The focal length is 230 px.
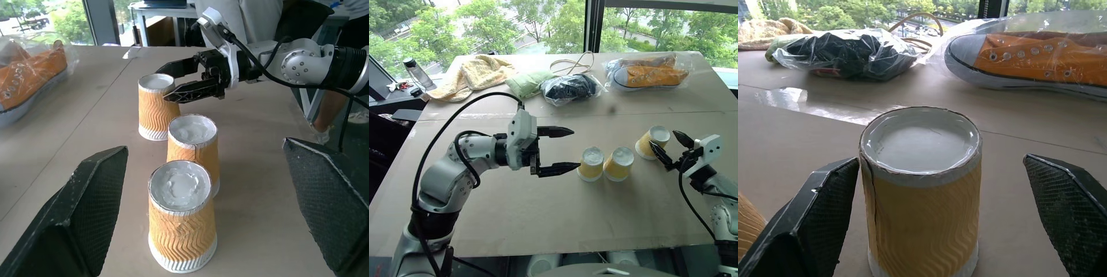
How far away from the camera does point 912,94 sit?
325 mm

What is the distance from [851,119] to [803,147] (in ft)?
0.215

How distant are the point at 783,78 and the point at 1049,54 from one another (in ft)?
1.323

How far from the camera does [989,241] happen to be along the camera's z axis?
127 mm

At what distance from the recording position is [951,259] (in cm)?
10.1

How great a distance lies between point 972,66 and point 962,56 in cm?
2.3

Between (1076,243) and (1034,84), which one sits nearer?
(1076,243)

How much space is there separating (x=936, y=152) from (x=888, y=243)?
42 millimetres

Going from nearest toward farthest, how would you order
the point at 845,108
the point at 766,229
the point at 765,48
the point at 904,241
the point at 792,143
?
the point at 766,229, the point at 904,241, the point at 792,143, the point at 845,108, the point at 765,48

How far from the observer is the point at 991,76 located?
1.004ft

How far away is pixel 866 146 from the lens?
8.8cm

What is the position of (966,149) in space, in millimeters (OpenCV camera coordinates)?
(19, 3, 92)

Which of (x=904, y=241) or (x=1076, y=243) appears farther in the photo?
(x=904, y=241)

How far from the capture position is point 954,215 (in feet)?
0.316

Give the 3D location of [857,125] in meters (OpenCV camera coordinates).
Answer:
(-0.068, -0.018, 0.256)

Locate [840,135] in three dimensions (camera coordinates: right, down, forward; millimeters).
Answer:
(-81, -6, 238)

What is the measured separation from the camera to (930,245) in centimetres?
9.2

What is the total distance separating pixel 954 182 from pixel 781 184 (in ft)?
0.503

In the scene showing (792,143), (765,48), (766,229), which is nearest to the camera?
(766,229)

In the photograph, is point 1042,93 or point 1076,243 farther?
point 1042,93

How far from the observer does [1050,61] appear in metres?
0.279

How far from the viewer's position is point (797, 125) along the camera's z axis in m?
0.259

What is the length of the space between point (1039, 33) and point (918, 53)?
0.580ft
